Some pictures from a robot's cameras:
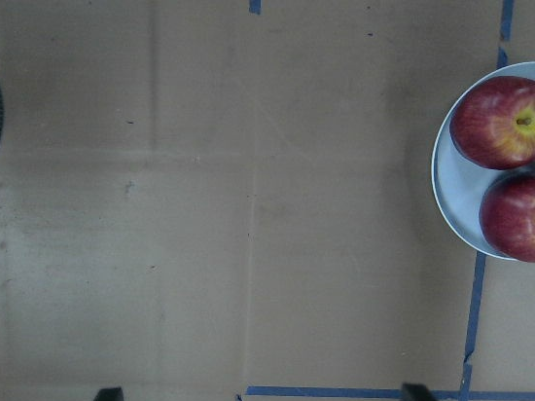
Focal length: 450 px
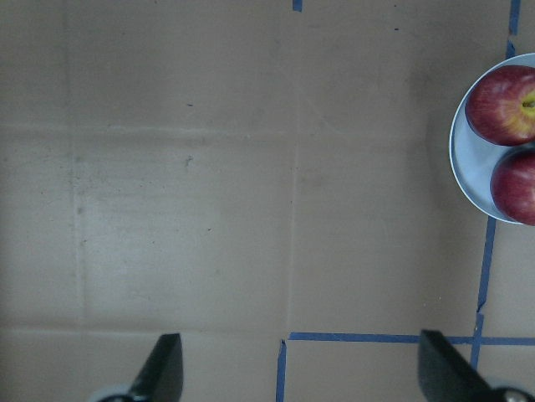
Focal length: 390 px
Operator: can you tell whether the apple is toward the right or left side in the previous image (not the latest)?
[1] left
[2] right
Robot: [2]
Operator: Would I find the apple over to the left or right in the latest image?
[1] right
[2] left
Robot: [1]
